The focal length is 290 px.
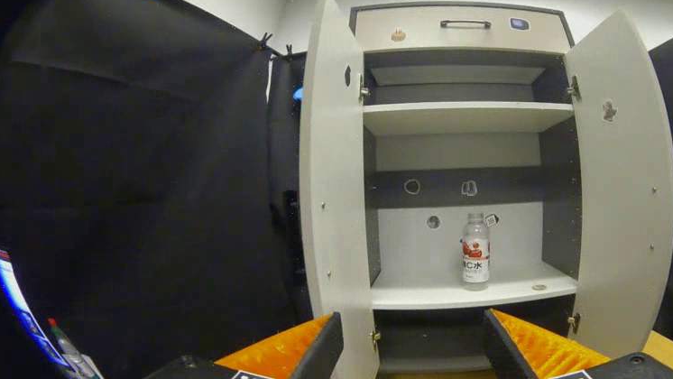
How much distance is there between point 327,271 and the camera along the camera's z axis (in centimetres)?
33.4

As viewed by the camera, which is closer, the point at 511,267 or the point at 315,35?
the point at 315,35

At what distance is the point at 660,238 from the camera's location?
0.191 m

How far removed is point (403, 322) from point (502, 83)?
0.844 meters

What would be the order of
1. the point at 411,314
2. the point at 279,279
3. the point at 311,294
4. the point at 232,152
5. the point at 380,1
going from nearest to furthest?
the point at 311,294, the point at 411,314, the point at 232,152, the point at 279,279, the point at 380,1

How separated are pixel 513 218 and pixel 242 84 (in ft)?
3.484

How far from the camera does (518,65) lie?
525 mm

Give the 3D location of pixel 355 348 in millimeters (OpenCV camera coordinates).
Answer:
(11, 278, 392)

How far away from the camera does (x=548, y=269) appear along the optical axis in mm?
574

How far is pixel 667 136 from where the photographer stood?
175mm

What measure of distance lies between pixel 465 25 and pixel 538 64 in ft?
0.683

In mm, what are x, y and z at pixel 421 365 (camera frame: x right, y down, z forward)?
(160, 459, 535)

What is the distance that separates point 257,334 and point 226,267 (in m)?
0.335

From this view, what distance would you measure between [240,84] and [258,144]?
10.92 inches

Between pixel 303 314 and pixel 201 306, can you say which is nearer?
pixel 201 306

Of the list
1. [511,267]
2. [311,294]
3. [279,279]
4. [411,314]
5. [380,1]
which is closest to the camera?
[311,294]

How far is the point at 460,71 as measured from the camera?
2.016 feet

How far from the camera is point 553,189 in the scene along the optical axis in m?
0.584

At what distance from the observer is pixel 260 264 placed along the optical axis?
1.080 meters

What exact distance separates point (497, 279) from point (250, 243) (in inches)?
33.09

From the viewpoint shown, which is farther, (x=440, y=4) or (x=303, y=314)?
(x=303, y=314)

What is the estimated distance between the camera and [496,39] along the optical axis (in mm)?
458

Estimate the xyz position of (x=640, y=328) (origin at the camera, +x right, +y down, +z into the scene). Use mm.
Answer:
(418, 250, 195)
